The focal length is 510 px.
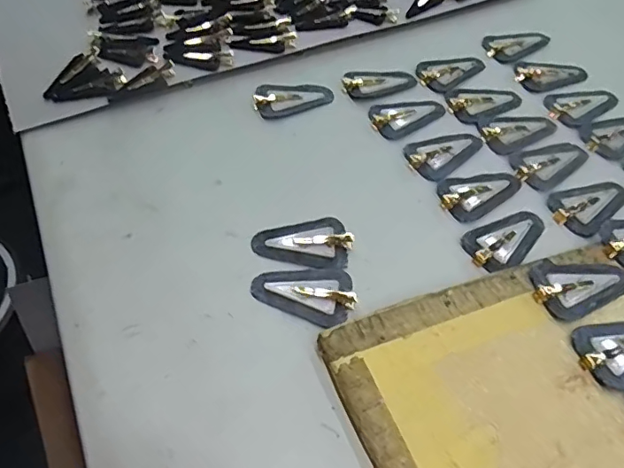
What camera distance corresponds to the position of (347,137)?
434 millimetres

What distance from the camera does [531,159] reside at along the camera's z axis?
42.6cm

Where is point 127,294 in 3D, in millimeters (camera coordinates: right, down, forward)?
(-124, 41, 342)

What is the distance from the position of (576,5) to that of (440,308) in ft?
1.322

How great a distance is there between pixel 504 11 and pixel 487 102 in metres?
0.141

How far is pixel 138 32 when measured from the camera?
1.584ft

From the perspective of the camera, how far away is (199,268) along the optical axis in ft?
1.168

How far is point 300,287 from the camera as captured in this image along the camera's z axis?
34.6cm

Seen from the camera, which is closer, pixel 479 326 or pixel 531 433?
pixel 531 433

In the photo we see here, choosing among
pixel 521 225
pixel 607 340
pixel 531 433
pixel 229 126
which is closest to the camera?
pixel 531 433

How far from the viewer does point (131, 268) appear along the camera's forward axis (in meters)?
0.353

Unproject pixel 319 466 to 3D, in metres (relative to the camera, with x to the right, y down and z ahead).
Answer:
(0.004, 0.131, 0.287)

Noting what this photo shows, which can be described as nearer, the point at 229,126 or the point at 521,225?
the point at 521,225

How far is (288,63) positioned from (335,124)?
0.082 m

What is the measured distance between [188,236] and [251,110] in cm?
13.8

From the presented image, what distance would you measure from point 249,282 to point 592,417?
0.736 ft

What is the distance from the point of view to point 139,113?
1.433 ft

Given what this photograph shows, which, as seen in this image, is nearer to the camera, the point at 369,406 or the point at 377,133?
the point at 369,406

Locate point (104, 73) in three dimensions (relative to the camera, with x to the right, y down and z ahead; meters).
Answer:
(-0.178, -0.138, 0.441)

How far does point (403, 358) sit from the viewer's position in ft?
1.029

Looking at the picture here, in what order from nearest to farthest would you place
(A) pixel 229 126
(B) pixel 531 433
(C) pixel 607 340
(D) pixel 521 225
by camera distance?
(B) pixel 531 433, (C) pixel 607 340, (D) pixel 521 225, (A) pixel 229 126

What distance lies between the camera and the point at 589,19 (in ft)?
1.756

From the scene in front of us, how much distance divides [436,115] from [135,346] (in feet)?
1.021
